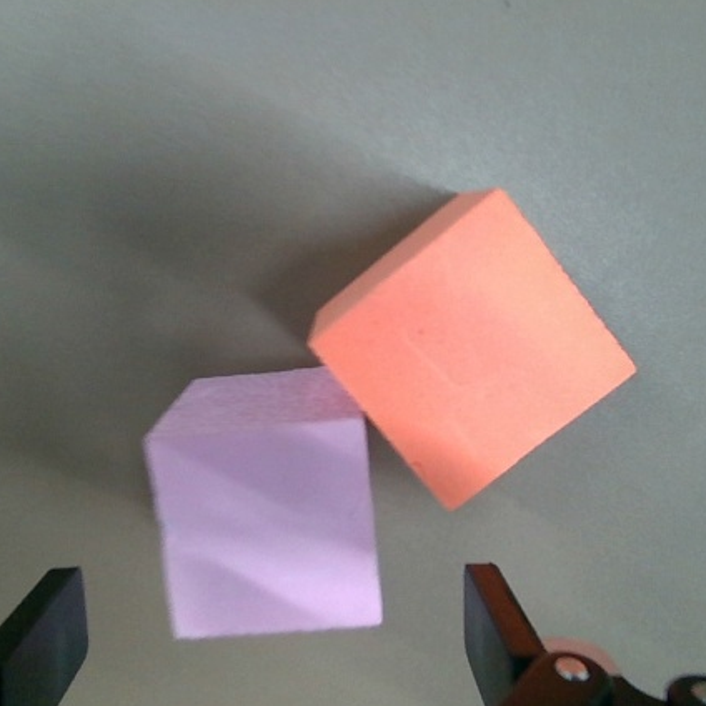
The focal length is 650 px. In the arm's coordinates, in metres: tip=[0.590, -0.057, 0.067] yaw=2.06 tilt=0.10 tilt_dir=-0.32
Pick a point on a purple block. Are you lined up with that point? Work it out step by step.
Purple block: at (257, 455)
Going straight down, the gripper lands at: (280, 557)
Gap right in the picture: about -0.005 m
Gap up in the picture: about 0.029 m
Picture right, in the arm's axes = (cos(yaw), sin(yaw)) = (cos(2.06), sin(2.06)) = (-0.470, 0.883)
Picture up, in the arm's axes = (-sin(yaw), cos(yaw)) = (-0.883, -0.470)
Move = gap right * picture right + gap up * picture up = -0.005 * (-0.470, 0.883) + 0.029 * (-0.883, -0.470) = (-0.023, -0.018) m
Goal = tip + move = (0.590, -0.057) + (-0.023, -0.018) = (0.567, -0.075) m
Length of the move = sqrt((-0.023)^2 + (-0.018)^2) = 0.029 m
Lined up (within 0.02 m)? 0.029 >= 0.02, so no
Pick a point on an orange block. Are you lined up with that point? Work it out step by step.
Orange block: at (468, 345)
Going straight down, the gripper lands at: (280, 557)
Gap right in the picture: about 0.048 m
Gap up in the picture: about 0.058 m
Picture right, in the arm's axes = (cos(yaw), sin(yaw)) = (cos(2.06), sin(2.06)) = (-0.470, 0.883)
Picture up, in the arm's axes = (-sin(yaw), cos(yaw)) = (-0.883, -0.470)
Move = gap right * picture right + gap up * picture up = 0.048 * (-0.470, 0.883) + 0.058 * (-0.883, -0.470) = (-0.074, 0.015) m
Goal = tip + move = (0.590, -0.057) + (-0.074, 0.015) = (0.516, -0.042) m
Length of the move = sqrt((-0.074)^2 + 0.015^2) = 0.076 m
Lined up (within 0.02 m)? 0.076 >= 0.02, so no
